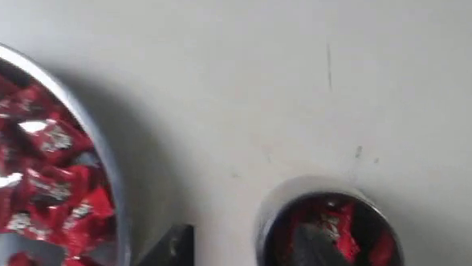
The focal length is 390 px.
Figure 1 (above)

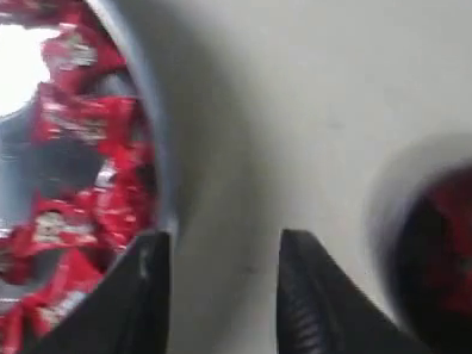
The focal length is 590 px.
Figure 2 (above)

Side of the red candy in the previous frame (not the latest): left.
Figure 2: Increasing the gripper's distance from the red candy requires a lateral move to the right.
